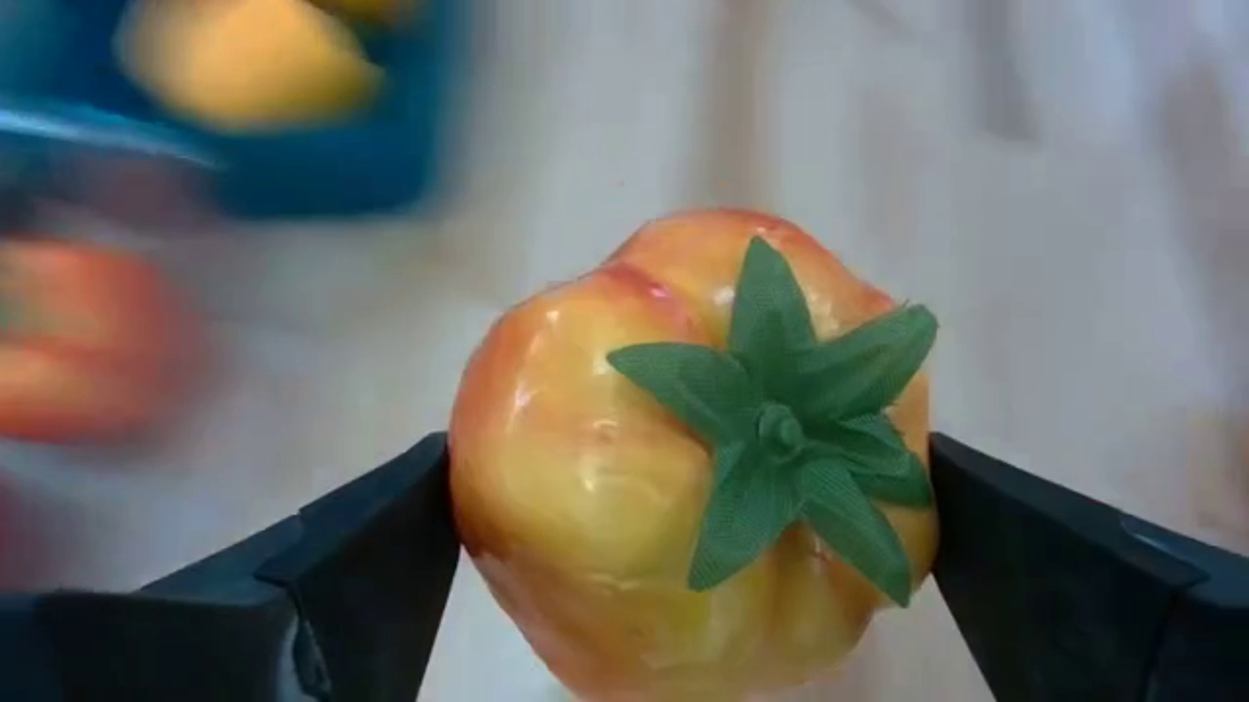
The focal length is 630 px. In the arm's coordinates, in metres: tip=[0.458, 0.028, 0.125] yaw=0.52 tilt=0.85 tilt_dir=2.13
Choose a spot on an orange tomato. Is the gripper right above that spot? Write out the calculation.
Orange tomato: at (102, 334)
Where the gripper would land: (688, 467)
Offset right in the image ≈ -0.208 m
Offset up in the image ≈ 0.082 m
Image right, in the arm's axes = (cos(yaw), sin(yaw)) = (cos(0.52), sin(0.52)) = (0.868, 0.497)
Image up, in the arm's axes = (-sin(yaw), cos(yaw)) = (-0.497, 0.868)
Move = offset right · image right + offset up · image up = -0.208 · (0.868, 0.497) + 0.082 · (-0.497, 0.868) = (-0.221, -0.032) m
Goal = tip + move = (0.458, 0.028) + (-0.221, -0.032) = (0.237, -0.004) m
Distance to move = √((-0.221)² + (-0.032)²) = 0.223 m
Lined up (within 0.02 m)? 0.223 ≥ 0.02, so no
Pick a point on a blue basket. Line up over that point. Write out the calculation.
Blue basket: at (354, 166)
Where the gripper would land: (688, 467)
Offset right in the image ≈ -0.133 m
Offset up in the image ≈ 0.165 m
Image right, in the arm's axes = (cos(yaw), sin(yaw)) = (cos(0.52), sin(0.52)) = (0.868, 0.497)
Image up, in the arm's axes = (-sin(yaw), cos(yaw)) = (-0.497, 0.868)
Move = offset right · image right + offset up · image up = -0.133 · (0.868, 0.497) + 0.165 · (-0.497, 0.868) = (-0.197, 0.077) m
Goal = tip + move = (0.458, 0.028) + (-0.197, 0.077) = (0.261, 0.105) m
Distance to move = √((-0.197)² + 0.077²) = 0.212 m
Lined up before the move (within 0.02 m)? 0.212 ≥ 0.02, so no
